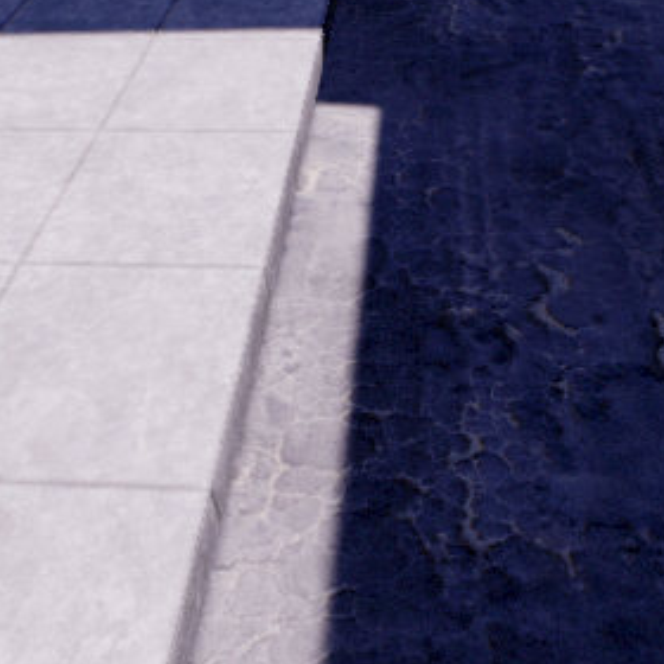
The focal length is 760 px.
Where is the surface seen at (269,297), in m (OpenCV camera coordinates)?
(-0.31, -0.19, 3.94)

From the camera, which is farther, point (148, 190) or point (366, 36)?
point (366, 36)

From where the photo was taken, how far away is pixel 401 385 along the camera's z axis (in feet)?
12.8

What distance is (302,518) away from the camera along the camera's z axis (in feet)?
11.2

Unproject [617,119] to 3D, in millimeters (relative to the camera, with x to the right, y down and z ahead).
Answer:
(2233, -1658, 5693)

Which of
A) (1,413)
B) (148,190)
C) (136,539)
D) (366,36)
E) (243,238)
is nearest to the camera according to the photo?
(136,539)

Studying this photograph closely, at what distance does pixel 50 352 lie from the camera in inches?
137

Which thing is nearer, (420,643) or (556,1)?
(420,643)

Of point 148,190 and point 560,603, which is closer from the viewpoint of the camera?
point 560,603

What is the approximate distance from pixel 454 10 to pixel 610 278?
378cm

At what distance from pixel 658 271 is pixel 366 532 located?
2.49m

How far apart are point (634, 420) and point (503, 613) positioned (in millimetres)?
1248

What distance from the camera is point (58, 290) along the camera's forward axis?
3.77m

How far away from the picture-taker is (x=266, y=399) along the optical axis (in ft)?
12.7

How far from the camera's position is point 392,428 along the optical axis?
12.3ft

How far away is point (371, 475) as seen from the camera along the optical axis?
3555mm

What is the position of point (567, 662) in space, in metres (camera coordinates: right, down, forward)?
(0.93, 1.28, 2.98)

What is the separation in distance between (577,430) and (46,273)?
275 centimetres

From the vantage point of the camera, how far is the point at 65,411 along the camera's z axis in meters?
3.25

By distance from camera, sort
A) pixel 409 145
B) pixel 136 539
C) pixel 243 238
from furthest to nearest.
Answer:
pixel 409 145 → pixel 243 238 → pixel 136 539

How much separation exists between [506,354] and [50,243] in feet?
8.11

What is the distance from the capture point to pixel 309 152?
17.6 ft

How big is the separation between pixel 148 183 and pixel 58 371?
139 cm
